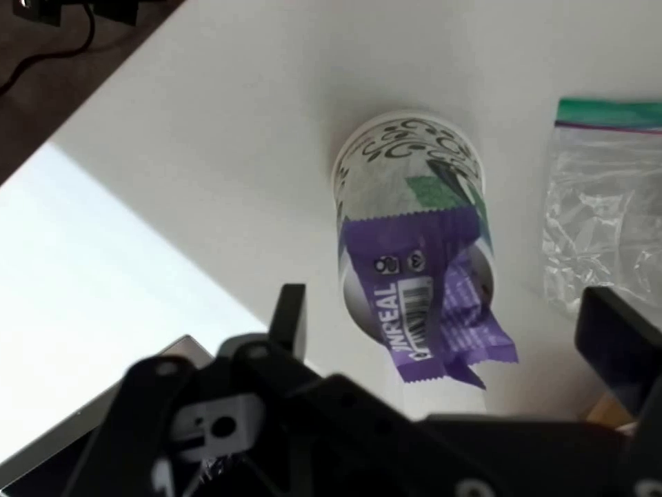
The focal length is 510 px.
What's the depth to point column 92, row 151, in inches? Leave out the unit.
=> 12.4
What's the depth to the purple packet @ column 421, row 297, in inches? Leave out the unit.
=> 7.0
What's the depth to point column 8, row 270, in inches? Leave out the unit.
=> 14.3
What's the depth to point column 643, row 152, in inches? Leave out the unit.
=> 10.8
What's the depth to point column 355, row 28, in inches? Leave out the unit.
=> 10.5
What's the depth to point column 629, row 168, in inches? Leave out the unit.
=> 11.0
